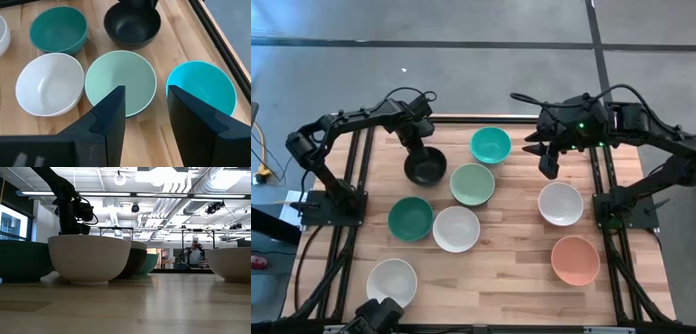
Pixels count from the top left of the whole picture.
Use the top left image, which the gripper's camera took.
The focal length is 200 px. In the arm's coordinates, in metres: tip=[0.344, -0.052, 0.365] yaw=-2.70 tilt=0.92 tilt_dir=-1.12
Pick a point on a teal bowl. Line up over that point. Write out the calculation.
Teal bowl: at (202, 87)
Going straight down, the gripper lands at: (137, 161)
Offset right in the image ≈ 0.160 m
Offset up in the image ≈ 0.162 m
Image right, in the arm's axes = (cos(yaw), sin(yaw)) = (cos(-2.70), sin(-2.70)) = (-0.904, -0.427)
Image up, in the arm's axes = (-sin(yaw), cos(yaw)) = (0.427, -0.904)
Move = offset right × image right + offset up × image up = 0.160 × (-0.904, -0.427) + 0.162 × (0.427, -0.904) = (-0.075, -0.215) m
Goal = tip + move = (0.344, -0.052) + (-0.075, -0.215) = (0.269, -0.267) m
Length of the move = √((-0.075)² + (-0.215)²) = 0.228 m
Already lined up (within 0.02 m)? 0.228 ≥ 0.02, so no
